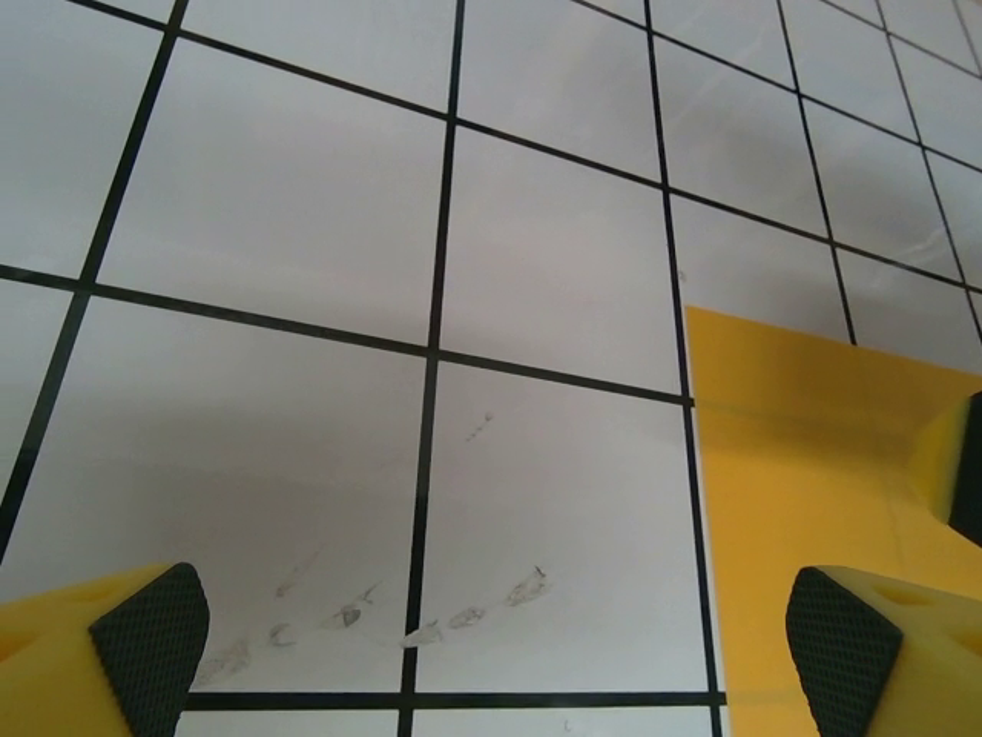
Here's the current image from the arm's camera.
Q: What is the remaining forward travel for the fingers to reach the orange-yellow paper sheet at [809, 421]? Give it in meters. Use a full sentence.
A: In the gripper's forward direction, the gap from the tips to the orange-yellow paper sheet at [809, 421] measures 0.147 m.
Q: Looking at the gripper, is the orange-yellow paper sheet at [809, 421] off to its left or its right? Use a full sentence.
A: With respect to the fingers, the orange-yellow paper sheet at [809, 421] is located on the right.
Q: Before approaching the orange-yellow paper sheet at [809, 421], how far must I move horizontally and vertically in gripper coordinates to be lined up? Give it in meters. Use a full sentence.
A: In the gripper's frame, pointing the fingers straight at the orange-yellow paper sheet at [809, 421] calls for a shift of 0.131 m right and 0.057 m down.
